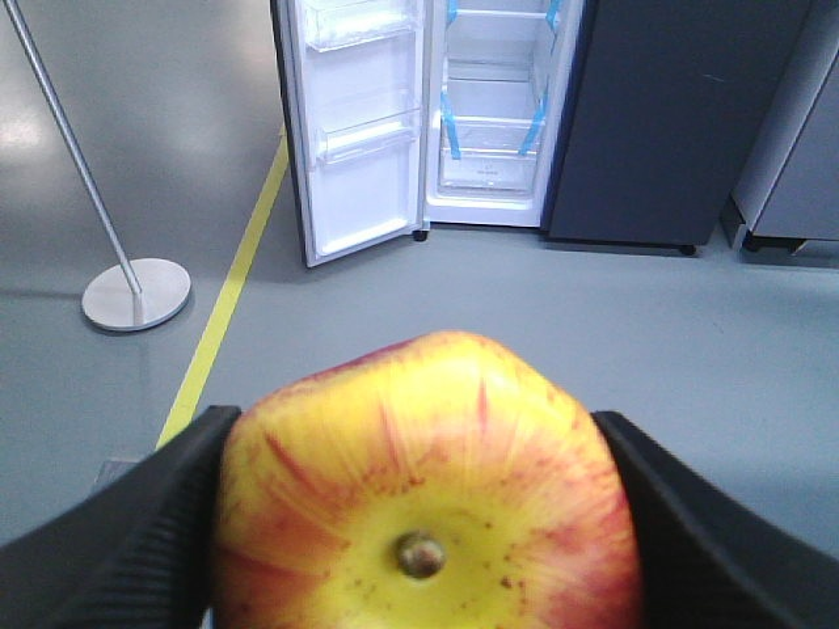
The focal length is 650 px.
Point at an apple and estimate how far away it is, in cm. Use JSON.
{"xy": [421, 485], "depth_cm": 9.1}
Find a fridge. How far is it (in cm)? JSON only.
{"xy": [424, 105], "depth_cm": 163.9}
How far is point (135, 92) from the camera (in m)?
2.656
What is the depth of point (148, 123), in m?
2.468
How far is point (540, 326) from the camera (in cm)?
170.4
